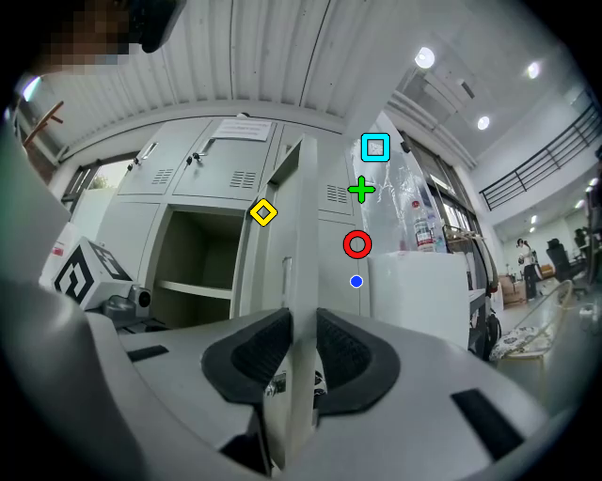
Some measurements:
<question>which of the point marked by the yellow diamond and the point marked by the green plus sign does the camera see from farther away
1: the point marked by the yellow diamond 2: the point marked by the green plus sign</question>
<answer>2</answer>
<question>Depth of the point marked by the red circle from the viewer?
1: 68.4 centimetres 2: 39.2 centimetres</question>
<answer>2</answer>
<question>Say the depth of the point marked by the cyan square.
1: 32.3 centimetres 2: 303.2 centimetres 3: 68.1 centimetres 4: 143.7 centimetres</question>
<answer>3</answer>
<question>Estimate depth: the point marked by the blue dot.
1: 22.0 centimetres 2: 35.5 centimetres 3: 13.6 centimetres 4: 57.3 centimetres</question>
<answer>2</answer>
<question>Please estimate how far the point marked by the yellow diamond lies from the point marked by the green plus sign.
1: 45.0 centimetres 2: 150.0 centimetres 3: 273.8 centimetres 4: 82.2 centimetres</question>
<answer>1</answer>
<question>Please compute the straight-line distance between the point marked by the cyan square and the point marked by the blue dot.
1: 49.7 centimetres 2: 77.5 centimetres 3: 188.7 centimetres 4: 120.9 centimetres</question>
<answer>2</answer>
